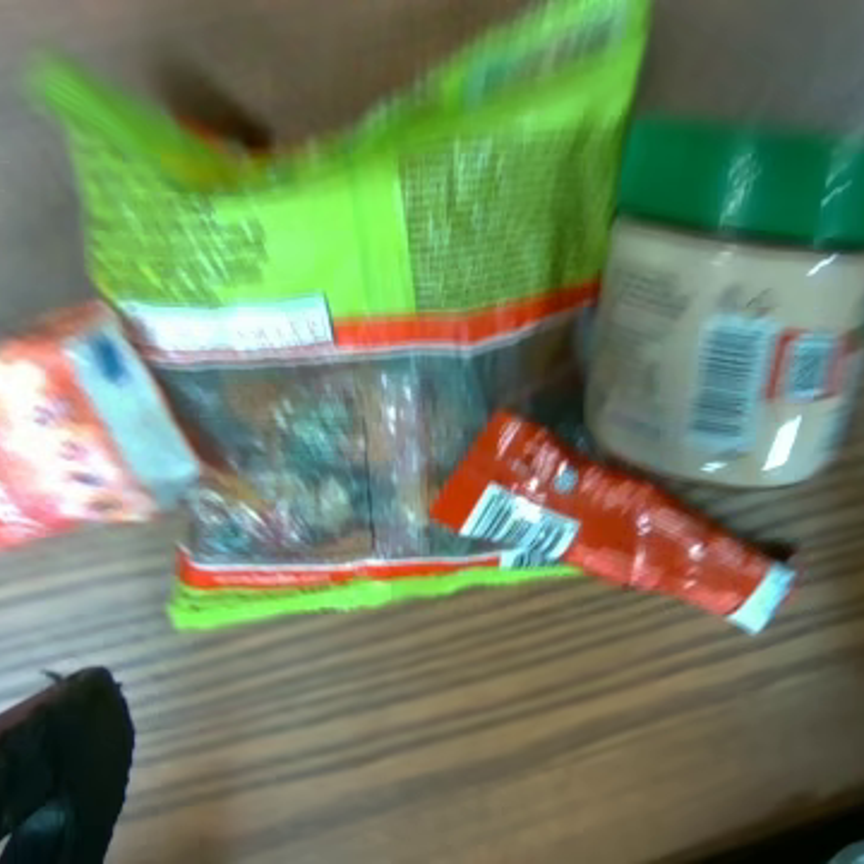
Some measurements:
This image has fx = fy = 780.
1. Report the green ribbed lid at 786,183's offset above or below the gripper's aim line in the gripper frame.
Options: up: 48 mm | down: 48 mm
up: 48 mm
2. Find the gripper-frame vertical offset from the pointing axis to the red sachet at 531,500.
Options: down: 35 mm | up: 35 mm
down: 35 mm
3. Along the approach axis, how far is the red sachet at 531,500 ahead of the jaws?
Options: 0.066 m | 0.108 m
0.108 m
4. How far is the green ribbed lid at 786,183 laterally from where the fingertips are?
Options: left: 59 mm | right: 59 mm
right: 59 mm
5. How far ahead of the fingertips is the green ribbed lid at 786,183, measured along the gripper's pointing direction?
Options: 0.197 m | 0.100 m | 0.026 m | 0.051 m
0.100 m
